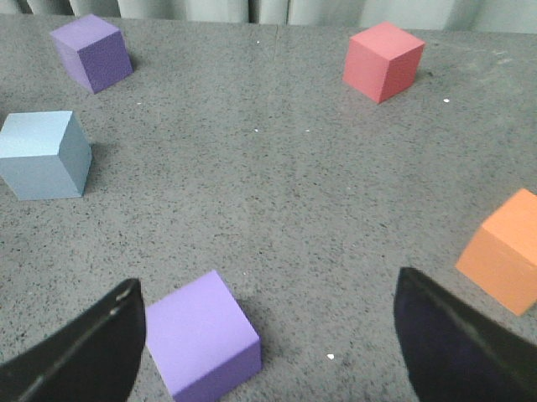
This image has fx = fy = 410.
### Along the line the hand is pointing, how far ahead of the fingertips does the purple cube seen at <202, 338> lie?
Approx. 11.1cm.

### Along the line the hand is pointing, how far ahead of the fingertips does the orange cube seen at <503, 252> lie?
Approx. 17.4cm.

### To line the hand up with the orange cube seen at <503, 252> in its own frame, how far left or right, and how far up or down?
The in-plane displacement from the gripper axis to the orange cube seen at <503, 252> amounts to 17.0cm to the right and 7.9cm down.

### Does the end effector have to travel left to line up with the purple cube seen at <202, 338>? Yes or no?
yes

